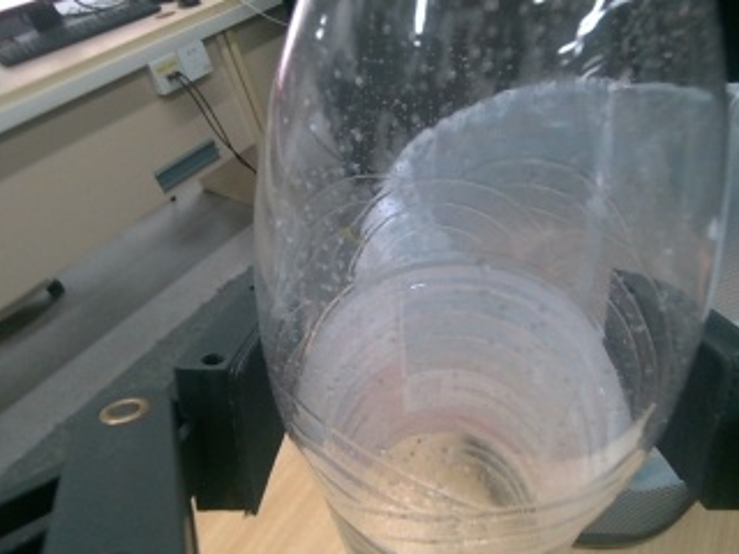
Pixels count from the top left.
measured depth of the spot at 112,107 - 1.32m.
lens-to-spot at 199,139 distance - 1.52m.
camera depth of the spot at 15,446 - 1.37m.
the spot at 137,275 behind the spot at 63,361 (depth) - 0.25m.
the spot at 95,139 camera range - 1.32m.
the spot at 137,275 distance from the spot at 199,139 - 0.59m.
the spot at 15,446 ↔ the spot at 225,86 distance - 1.13m.
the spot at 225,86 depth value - 1.52m.
